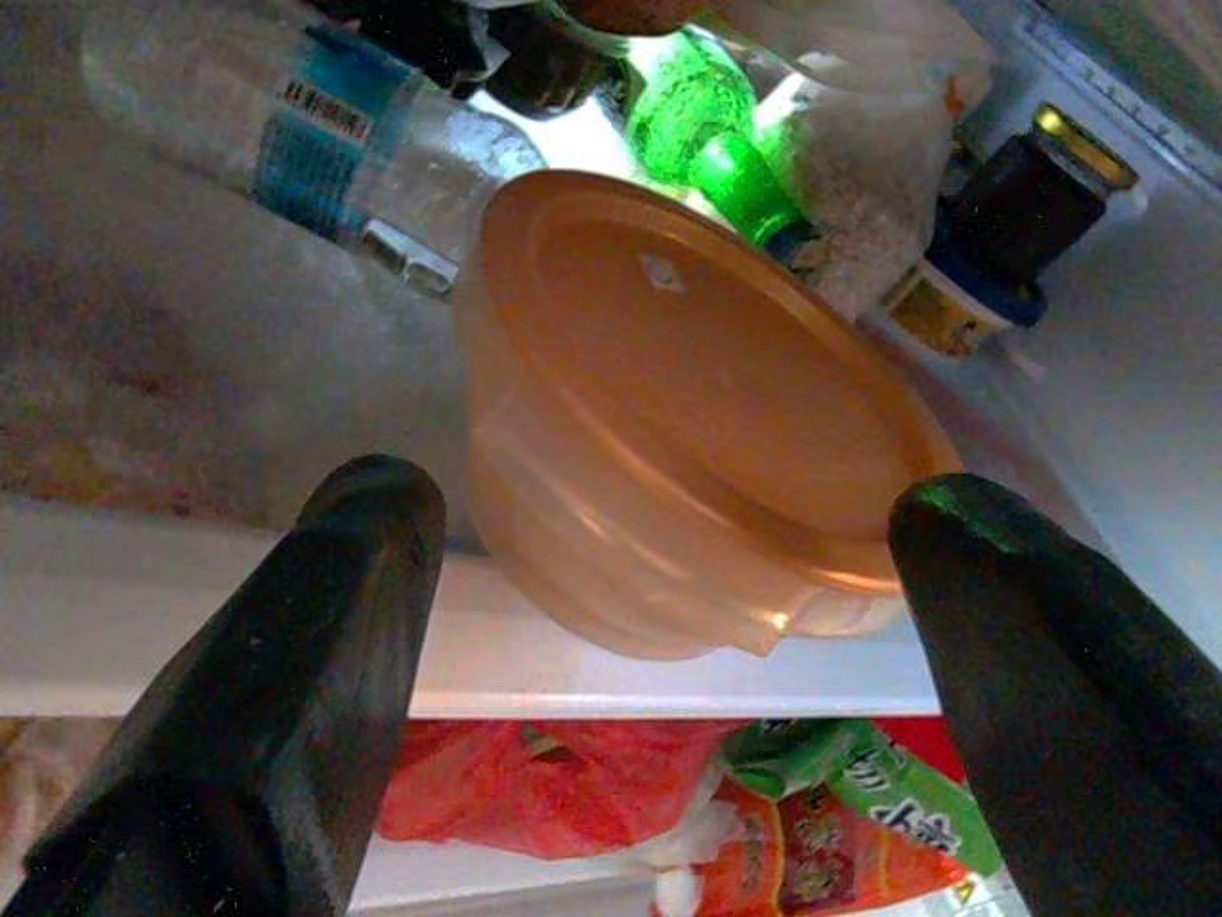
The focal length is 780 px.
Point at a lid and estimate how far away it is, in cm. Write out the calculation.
Pixel: (1051, 119)
Opposite edges: (1038, 111), (1133, 185)
Size in pixels = √((1133 − 1038)² + (185 − 111)²) = 120 px
True size ≈ 6.2 cm
Depth = focal length × true size / size in pixels = 780 × 6.2 / 120 = 40.3 cm
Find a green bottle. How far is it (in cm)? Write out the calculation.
Pixel: (690, 125)
Opposite edges: (651, 175), (753, 131)
Size in pixels = √((753 − 651)² + (175 − 131)²) = 111 px
True size ≈ 5.1 cm
Depth = focal length × true size / size in pixels = 780 × 5.1 / 111 = 35.8 cm
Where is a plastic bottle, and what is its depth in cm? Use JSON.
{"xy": [256, 94], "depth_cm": 20.1}
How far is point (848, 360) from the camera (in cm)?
19.3
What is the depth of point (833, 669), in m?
0.200
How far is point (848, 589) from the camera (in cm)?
12.6
